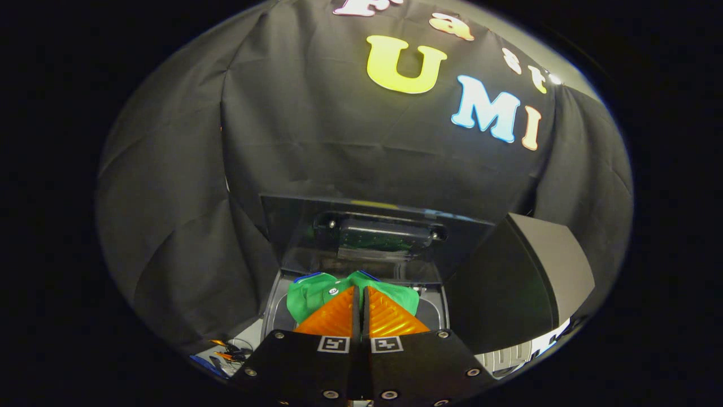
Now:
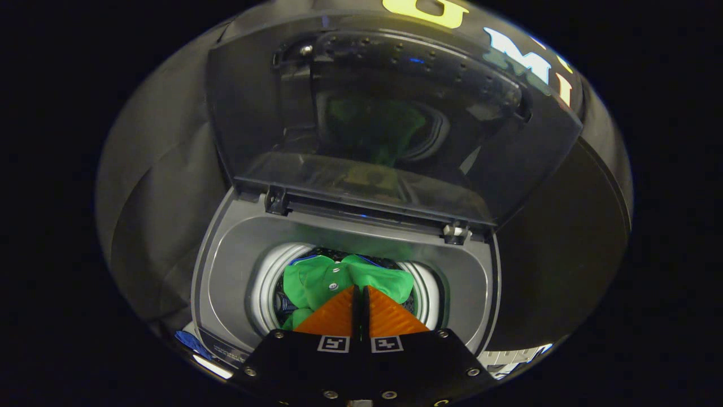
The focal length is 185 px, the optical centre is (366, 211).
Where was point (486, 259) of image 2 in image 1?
[438, 302]
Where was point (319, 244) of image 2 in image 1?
hidden
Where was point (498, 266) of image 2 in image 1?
[445, 306]
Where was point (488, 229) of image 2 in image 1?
[439, 284]
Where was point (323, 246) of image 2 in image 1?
hidden
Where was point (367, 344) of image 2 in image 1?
on the gripper
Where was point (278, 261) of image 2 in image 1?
hidden
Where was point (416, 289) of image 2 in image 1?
hidden
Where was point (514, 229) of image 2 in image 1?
[466, 277]
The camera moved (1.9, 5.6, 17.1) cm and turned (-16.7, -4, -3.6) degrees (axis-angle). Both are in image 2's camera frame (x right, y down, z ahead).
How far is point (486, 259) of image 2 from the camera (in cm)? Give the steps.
Same point in image 1: (438, 302)
Lens distortion: too large to triangulate
Estimated depth ≈ 16.5 cm
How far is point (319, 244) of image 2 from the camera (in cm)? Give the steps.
Same point in image 1: hidden, so can't triangulate
Estimated depth ≈ 20.9 cm
